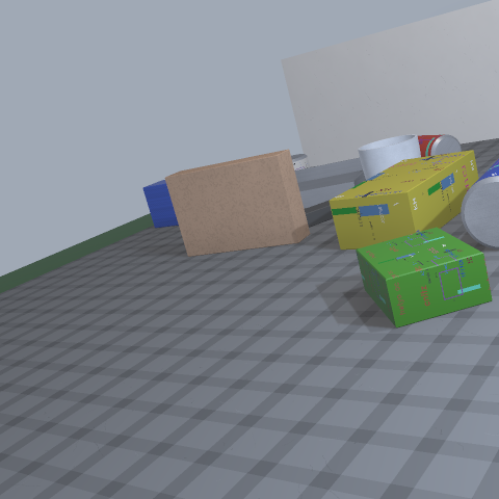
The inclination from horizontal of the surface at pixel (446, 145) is 89 deg.
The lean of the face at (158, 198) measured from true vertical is 0 deg.
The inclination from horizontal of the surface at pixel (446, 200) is 90 deg.
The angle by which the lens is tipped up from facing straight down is 77 deg.
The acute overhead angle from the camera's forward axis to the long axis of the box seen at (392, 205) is 43 deg.
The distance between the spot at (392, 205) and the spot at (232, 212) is 0.230 m.
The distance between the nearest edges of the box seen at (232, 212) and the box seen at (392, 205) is 0.079 m.
